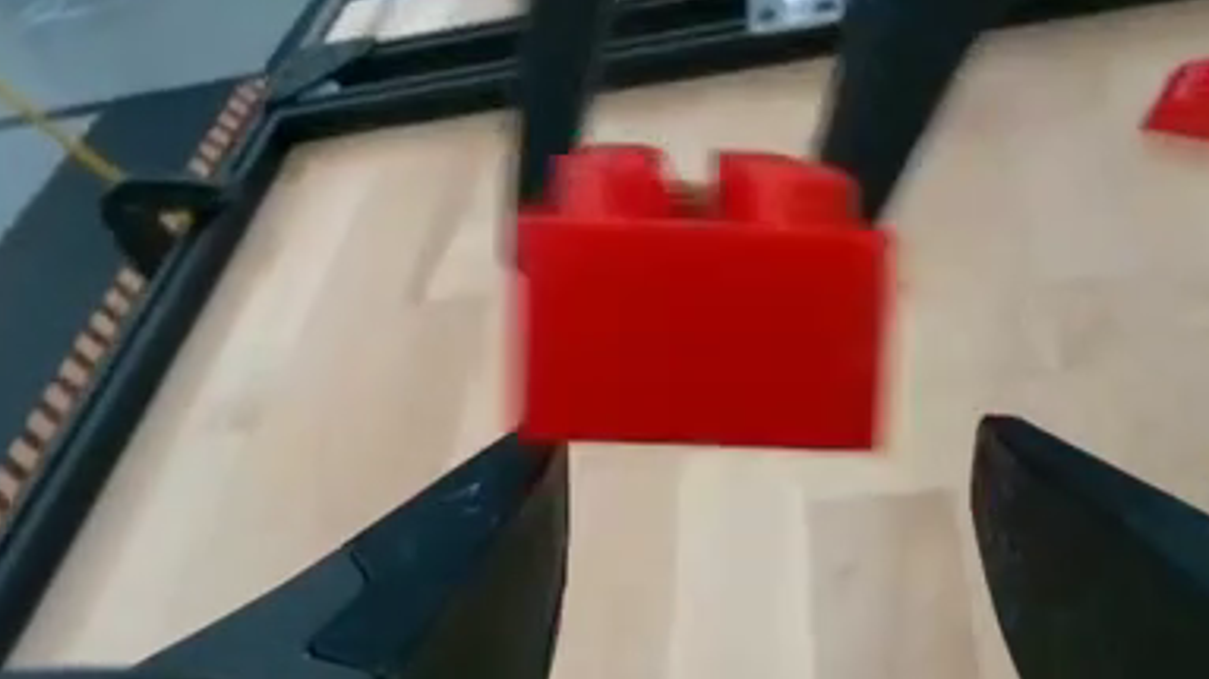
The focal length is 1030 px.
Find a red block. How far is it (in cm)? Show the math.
Position in the image: (702, 326)
Edges: (520, 292), (886, 302)
Size in the image = sqrt((886 - 520)^2 + (302 - 292)^2) = 366 px
True size ≈ 3.5 cm
Distance from the camera = focal length * true size / size in the image = 1030 * 3.5 / 366 = 9.8 cm
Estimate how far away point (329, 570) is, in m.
0.07
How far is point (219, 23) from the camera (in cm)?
298.9
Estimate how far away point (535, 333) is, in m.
0.10
